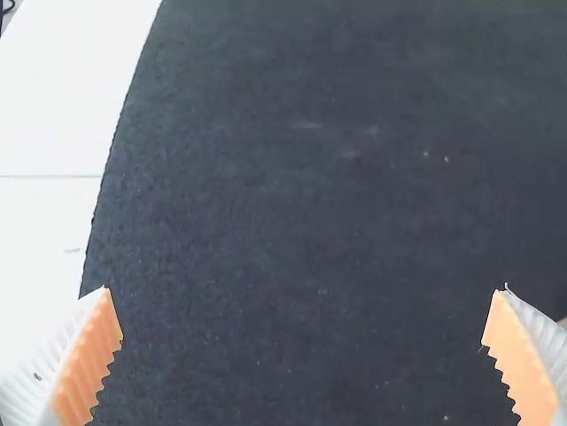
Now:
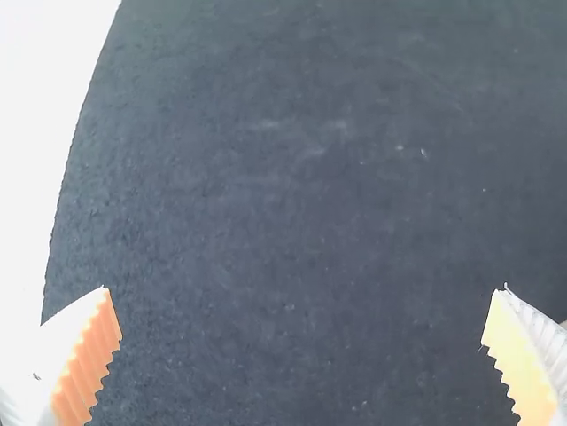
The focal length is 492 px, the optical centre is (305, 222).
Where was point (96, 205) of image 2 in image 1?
[140, 188]
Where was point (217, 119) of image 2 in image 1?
[259, 116]
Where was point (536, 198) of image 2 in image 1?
[545, 207]
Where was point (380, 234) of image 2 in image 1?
[406, 230]
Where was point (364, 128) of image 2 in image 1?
[394, 134]
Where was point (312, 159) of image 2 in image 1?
[346, 159]
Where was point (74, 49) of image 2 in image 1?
[117, 39]
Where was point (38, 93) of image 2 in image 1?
[79, 78]
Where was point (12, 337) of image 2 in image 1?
[45, 311]
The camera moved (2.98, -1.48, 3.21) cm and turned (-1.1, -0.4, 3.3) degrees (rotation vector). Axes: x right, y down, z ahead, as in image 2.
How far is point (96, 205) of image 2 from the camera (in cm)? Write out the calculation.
Match in image 1: (140, 188)
Lens distortion: too large to triangulate
Estimated depth ≈ 36.6 cm
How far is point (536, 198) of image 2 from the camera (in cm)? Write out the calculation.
Match in image 1: (545, 207)
Lens distortion: too large to triangulate
Estimated depth ≈ 38.1 cm
